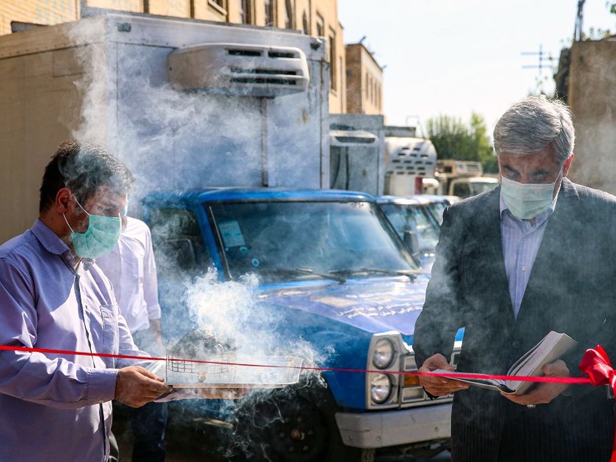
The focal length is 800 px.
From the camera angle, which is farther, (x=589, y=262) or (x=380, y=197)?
(x=380, y=197)

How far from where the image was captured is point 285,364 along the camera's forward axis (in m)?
2.75

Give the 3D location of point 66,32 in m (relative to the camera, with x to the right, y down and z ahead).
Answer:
(-2.10, -1.72, 6.93)

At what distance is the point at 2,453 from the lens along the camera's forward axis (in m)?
2.36

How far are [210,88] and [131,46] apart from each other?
0.75 m

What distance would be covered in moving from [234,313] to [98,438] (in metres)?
2.64

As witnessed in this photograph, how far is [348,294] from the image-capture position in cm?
527

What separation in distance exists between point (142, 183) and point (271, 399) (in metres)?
2.54

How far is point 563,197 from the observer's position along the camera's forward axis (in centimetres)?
271

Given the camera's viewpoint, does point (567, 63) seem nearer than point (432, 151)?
No

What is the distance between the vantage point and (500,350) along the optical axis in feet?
8.86

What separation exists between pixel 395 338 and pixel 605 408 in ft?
6.92

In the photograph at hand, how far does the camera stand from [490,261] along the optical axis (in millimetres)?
2729

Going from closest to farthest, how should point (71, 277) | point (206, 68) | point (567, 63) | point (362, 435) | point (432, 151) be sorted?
point (71, 277)
point (362, 435)
point (206, 68)
point (432, 151)
point (567, 63)

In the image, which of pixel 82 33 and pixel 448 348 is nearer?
pixel 448 348

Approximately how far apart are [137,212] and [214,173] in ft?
3.10

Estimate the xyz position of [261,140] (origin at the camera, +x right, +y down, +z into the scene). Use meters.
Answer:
(-0.43, -0.84, 7.39)

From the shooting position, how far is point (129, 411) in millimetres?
4732

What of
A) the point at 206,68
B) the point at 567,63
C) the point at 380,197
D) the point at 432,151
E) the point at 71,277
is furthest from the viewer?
the point at 567,63

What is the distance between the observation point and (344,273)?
5.65 meters

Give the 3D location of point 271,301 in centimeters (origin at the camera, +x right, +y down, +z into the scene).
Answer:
(-23, 46, 514)

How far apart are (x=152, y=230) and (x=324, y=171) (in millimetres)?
2332

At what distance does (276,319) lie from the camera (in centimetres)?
495
